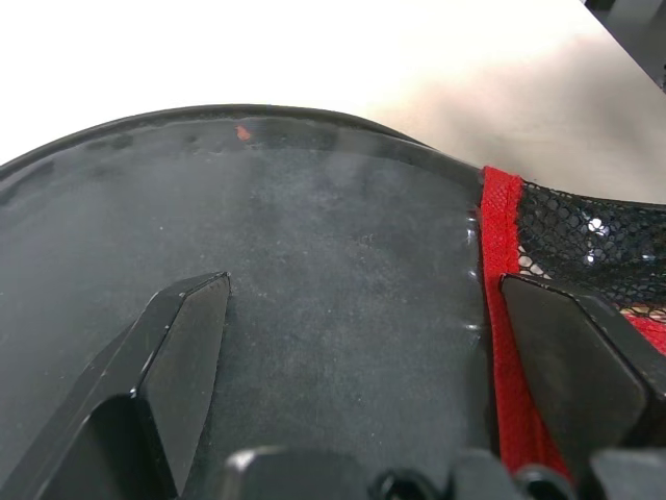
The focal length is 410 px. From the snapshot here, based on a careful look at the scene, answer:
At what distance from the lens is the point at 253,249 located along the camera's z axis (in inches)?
4.61

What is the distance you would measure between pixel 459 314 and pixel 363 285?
0.085ft

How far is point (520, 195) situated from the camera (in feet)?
0.398

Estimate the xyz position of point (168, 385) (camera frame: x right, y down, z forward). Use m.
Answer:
(-0.026, 0.021, 0.065)

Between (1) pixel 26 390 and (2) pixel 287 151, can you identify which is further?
(2) pixel 287 151

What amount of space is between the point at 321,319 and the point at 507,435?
50mm

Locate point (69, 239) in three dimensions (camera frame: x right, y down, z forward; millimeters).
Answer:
(-75, -4, 116)

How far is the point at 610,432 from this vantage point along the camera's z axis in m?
0.065

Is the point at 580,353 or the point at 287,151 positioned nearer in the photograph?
the point at 580,353

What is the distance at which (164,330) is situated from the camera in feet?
0.222

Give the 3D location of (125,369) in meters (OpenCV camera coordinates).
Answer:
(-0.031, 0.017, 0.061)

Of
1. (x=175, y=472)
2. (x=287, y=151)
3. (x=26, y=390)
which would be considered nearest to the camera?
(x=175, y=472)

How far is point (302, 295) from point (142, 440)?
0.182ft

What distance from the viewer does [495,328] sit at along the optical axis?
0.101m

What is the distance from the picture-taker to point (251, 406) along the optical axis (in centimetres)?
9.3

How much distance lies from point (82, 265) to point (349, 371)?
3.06 inches

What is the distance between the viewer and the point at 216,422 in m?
0.091

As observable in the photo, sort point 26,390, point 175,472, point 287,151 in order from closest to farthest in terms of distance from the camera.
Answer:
point 175,472 → point 26,390 → point 287,151

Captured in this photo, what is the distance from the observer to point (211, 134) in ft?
0.459

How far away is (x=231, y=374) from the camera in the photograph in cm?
9.7

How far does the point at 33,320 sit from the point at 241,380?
0.182 feet

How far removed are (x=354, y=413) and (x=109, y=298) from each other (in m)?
0.069

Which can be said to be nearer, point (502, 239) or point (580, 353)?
point (580, 353)
